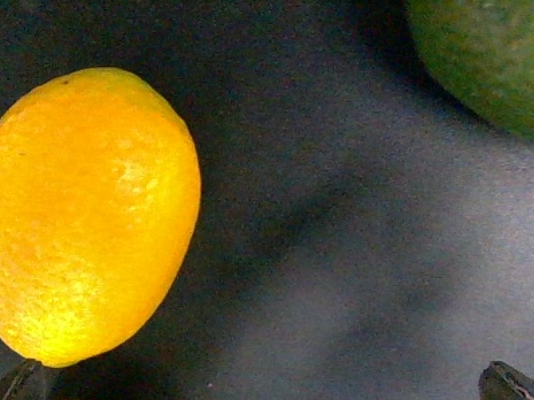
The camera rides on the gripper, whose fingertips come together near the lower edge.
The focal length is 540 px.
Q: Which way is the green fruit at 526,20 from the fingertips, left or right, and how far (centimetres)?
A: It's 5 centimetres right.
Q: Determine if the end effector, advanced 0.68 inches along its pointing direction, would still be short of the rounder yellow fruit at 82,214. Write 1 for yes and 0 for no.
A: 1
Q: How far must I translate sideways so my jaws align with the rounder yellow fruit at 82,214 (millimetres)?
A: Maybe 38 millimetres left.
